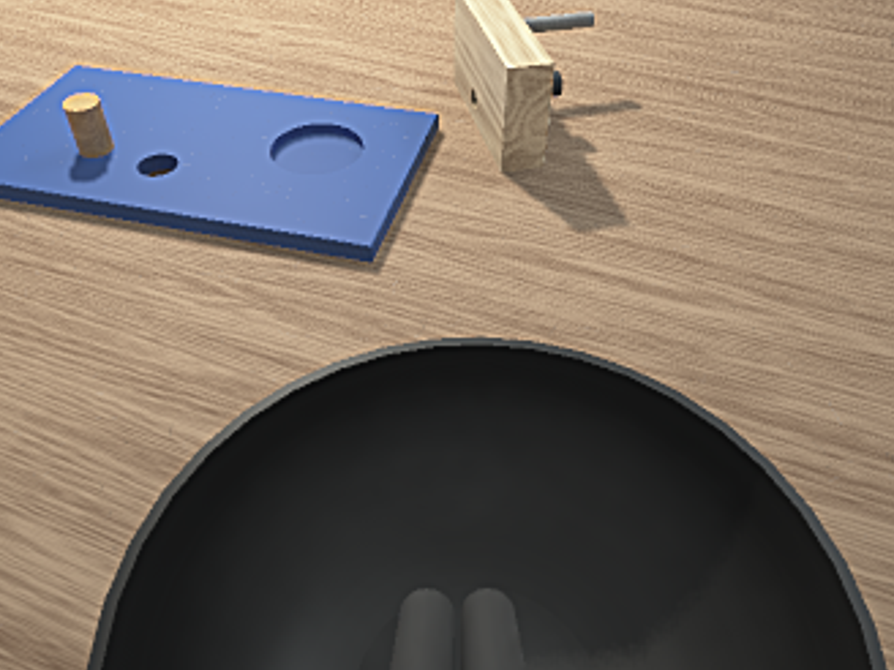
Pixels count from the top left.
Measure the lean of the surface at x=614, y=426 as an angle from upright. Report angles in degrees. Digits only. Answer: 21
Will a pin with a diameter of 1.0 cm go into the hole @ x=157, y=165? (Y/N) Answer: Y
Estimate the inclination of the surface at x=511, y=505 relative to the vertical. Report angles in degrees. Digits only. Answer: 53
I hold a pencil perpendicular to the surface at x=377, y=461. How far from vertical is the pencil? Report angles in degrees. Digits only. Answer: 54
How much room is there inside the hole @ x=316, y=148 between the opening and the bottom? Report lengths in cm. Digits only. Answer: 0.5
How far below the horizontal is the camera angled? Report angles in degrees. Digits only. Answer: 46
